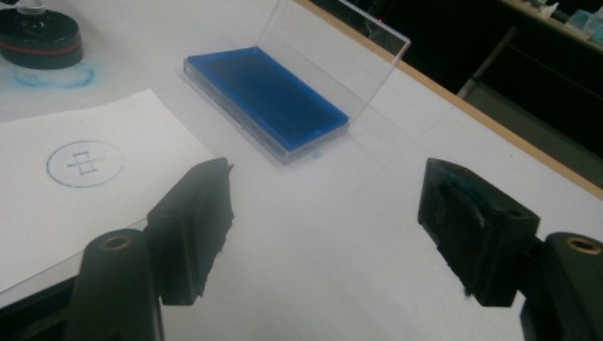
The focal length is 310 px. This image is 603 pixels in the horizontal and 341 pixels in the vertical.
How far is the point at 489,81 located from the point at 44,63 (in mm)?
1718

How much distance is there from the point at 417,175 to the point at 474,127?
0.171 meters

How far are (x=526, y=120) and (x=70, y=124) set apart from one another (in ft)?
5.772

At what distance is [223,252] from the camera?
6.88 inches

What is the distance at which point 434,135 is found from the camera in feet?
1.141

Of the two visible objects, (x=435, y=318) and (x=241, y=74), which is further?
(x=241, y=74)

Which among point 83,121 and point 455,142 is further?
point 455,142

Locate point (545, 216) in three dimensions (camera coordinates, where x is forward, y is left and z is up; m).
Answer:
(0.301, -0.241, -0.044)

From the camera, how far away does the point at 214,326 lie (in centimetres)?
14.7

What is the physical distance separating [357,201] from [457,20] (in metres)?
1.665

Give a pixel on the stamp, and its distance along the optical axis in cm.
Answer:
[39,39], 21.8 cm

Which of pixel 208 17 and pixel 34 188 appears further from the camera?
pixel 208 17

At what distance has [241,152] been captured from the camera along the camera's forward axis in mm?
234

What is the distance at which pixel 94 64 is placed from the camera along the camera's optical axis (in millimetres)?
250

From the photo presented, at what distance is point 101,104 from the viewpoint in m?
0.223

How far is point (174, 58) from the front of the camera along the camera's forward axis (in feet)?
0.957

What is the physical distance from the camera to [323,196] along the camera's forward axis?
22.9 centimetres

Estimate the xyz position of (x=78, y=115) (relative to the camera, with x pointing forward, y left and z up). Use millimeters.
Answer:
(209, 151, 38)
